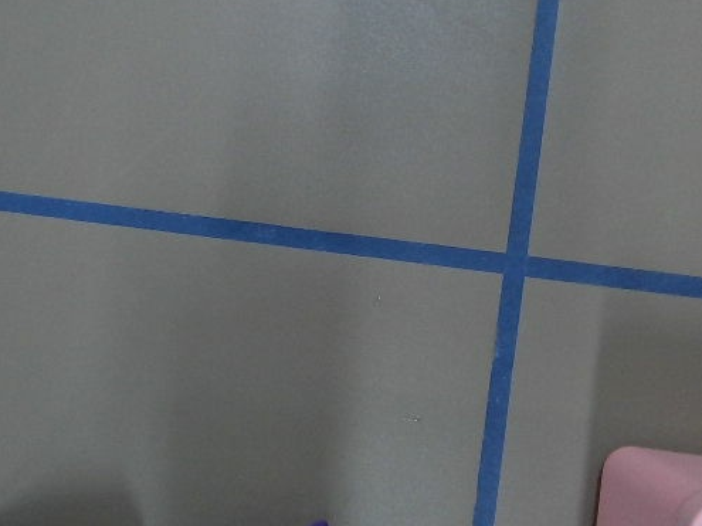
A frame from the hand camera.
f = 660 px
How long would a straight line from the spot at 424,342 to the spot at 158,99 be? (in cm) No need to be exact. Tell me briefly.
They're about 17cm apart.
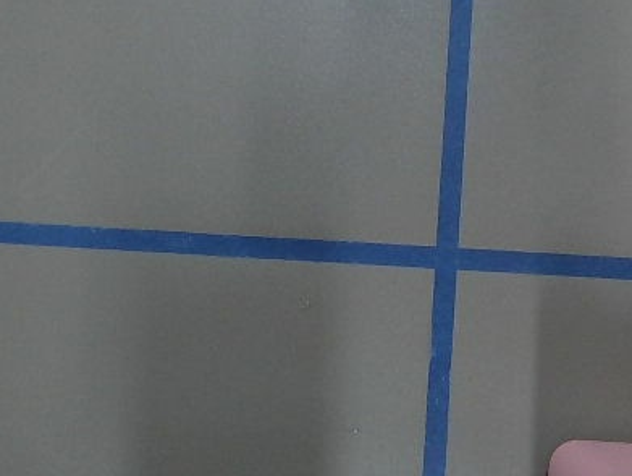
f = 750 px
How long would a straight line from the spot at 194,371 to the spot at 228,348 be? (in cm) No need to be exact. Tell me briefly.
They're about 2cm apart.
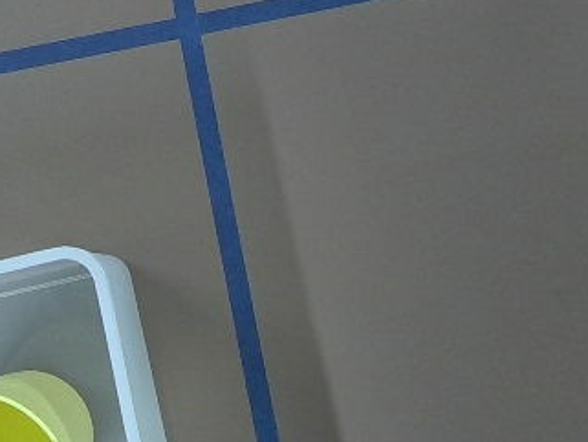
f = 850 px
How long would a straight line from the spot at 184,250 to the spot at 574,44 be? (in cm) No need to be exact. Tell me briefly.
They're about 20cm apart.
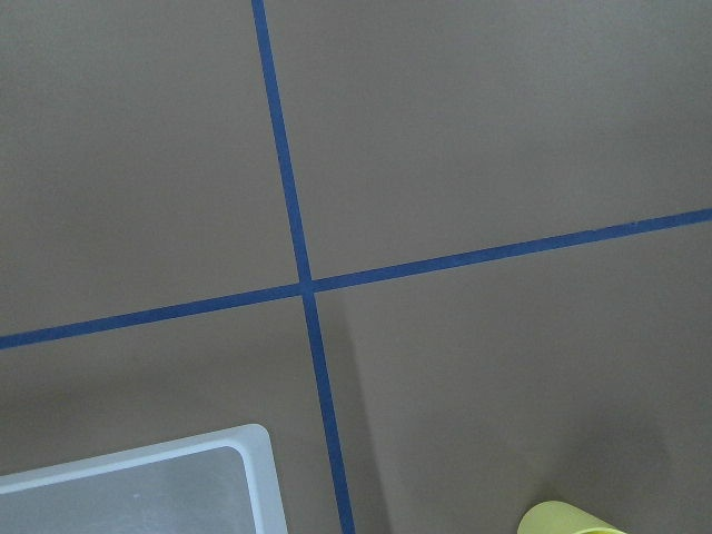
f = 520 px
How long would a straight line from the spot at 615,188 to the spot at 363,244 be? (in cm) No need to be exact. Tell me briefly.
They're about 21cm apart.
